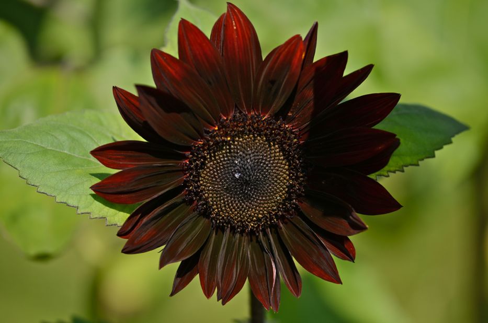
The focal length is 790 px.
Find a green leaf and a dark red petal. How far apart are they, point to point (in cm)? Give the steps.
Green leaf: pixel (417, 135), depth: about 32.2 cm
Dark red petal: pixel (205, 63), depth: about 27.8 cm
Difference in the image plane: about 8.8 cm
Depth difference = 32.2 - 27.8 = 4.4 cm
Total distance = sqrt(difference in the image plane^2 + depth difference^2) = sqrt(8.8^2 + 4.4^2) = 9.8 cm
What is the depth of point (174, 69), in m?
0.274
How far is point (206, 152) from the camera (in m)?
0.306
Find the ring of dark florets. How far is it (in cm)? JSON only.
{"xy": [246, 173], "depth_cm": 31.0}
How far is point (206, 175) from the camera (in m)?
0.306
